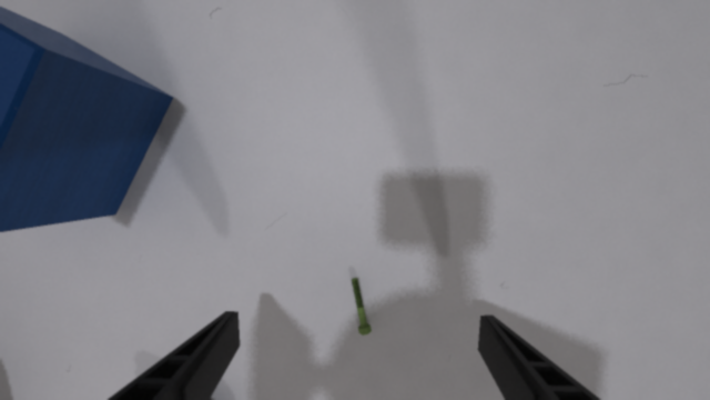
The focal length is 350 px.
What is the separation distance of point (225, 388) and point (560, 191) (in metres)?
0.165

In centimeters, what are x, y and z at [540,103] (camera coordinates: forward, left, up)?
(14.0, -7.3, 3.8)

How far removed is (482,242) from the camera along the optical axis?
0.475 ft

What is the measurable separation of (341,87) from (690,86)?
13.4 centimetres

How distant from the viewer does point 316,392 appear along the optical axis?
0.507 ft

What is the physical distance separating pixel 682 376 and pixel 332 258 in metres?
0.149

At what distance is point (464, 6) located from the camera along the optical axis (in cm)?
13.9

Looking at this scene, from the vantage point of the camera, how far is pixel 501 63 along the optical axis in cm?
14.0

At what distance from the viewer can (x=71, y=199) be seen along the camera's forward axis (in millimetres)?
126

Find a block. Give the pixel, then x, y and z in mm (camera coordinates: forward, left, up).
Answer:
(67, 127), at (109, 89, 22)

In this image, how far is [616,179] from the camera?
0.140 m

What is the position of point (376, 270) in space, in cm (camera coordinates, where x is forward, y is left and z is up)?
(14.9, -0.9, -3.0)

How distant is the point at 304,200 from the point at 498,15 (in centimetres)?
10.6

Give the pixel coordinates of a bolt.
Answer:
(361, 310)

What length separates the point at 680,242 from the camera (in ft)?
0.458

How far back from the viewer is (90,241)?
157 millimetres
